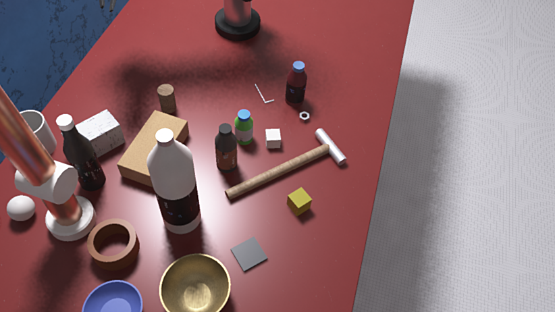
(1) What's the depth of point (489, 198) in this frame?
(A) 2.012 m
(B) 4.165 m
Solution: A
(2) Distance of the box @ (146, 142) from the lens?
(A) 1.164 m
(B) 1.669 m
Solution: A
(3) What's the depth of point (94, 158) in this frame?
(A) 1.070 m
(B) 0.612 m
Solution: A
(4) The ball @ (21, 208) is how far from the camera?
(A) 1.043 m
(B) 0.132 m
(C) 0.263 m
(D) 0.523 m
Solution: A
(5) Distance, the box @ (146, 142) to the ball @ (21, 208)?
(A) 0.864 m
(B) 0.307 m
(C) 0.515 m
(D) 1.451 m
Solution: B
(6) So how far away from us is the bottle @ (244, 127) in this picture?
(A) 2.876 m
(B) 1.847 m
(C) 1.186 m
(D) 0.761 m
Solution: C
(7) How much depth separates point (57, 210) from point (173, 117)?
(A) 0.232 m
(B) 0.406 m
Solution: A
